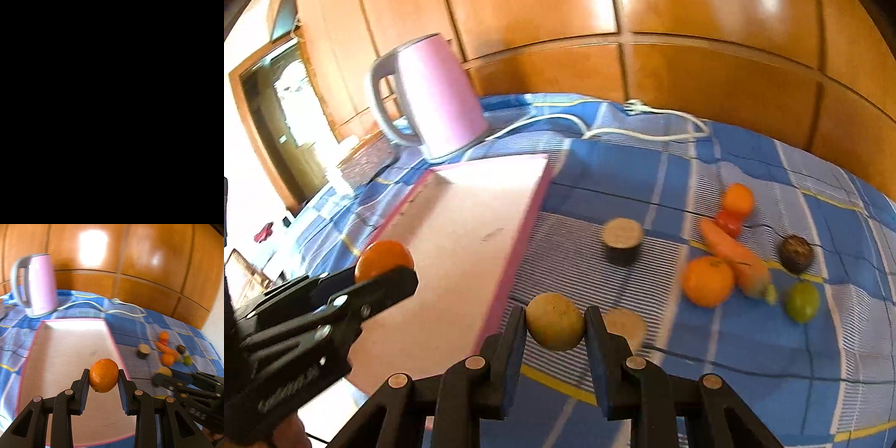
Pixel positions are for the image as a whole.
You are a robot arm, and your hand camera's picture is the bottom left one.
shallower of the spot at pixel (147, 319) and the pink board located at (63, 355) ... the pink board located at (63, 355)
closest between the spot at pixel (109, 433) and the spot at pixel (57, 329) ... the spot at pixel (109, 433)
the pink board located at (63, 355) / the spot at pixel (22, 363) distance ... 104 mm
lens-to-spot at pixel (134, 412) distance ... 62 mm
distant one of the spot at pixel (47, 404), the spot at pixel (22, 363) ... the spot at pixel (22, 363)
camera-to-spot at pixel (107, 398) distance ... 161 mm
